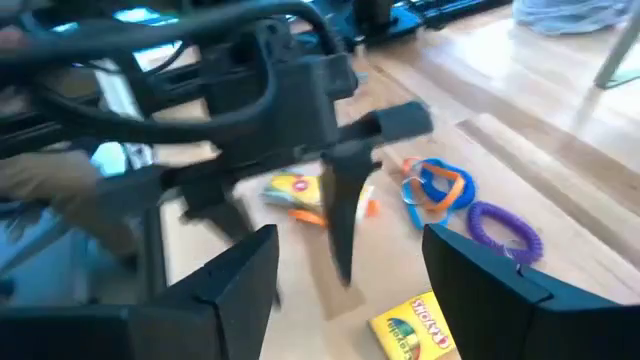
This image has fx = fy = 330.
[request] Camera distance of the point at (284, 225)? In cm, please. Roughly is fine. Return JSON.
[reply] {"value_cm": 28}
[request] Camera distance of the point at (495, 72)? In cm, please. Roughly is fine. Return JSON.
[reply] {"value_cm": 42}
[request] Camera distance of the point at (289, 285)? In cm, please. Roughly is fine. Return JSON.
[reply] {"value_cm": 25}
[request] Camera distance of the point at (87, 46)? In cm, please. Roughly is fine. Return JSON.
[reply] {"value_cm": 9}
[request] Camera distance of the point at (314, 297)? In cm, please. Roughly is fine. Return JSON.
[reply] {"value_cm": 24}
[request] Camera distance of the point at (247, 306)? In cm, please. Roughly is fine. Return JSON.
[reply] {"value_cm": 7}
